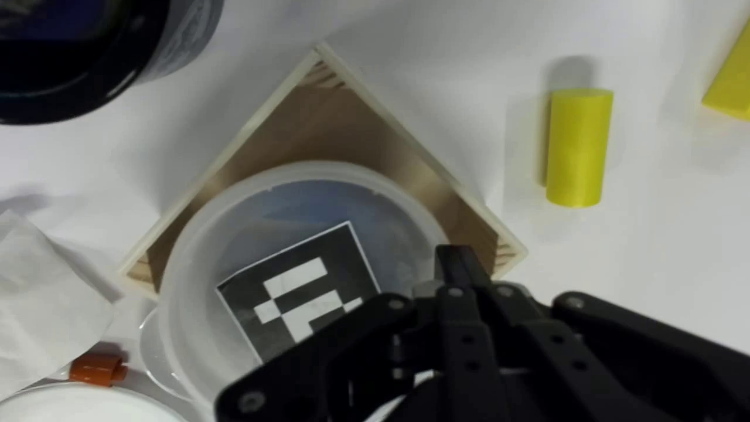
After the yellow cylinder near (582, 106) and the yellow block near (728, 95) trade places, the yellow cylinder near (582, 106) ends up on which side of where it started in the image, left or right?
=> right
Which direction, right or left, is a sideways-moving arm going if it passes over the yellow cylinder near (582, 106) before the yellow block near (728, 95)?
=> right
